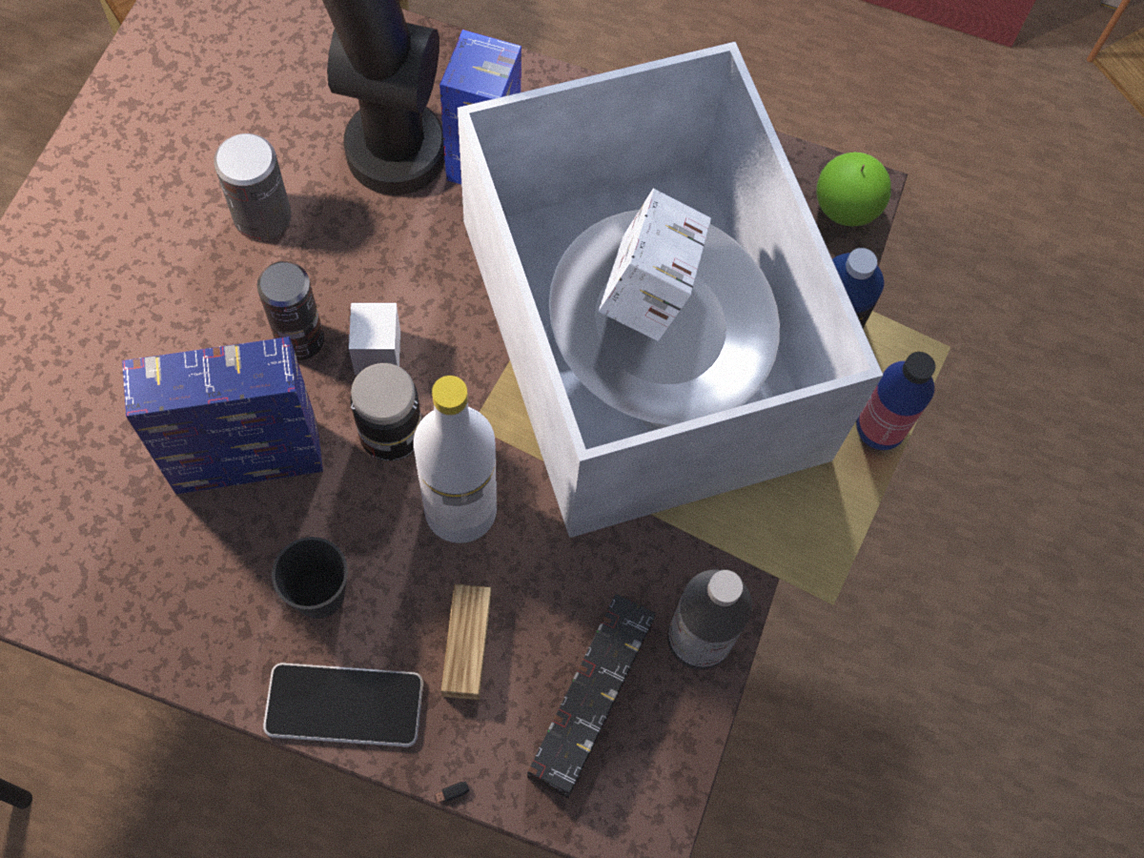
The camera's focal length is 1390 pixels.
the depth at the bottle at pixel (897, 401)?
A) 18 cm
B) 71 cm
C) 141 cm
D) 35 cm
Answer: C
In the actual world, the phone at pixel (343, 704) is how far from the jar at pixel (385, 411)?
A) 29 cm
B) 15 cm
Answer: A
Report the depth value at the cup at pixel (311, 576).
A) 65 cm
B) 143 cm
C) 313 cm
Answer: B
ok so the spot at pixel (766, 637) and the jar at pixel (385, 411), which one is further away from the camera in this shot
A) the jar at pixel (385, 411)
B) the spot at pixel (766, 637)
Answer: B
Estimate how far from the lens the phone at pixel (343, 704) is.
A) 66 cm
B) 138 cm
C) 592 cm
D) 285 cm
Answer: B
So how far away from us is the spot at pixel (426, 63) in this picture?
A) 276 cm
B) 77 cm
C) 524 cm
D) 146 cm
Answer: D
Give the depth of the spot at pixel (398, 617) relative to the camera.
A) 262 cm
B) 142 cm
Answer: B
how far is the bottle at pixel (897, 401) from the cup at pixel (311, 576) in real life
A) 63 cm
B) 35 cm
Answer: A
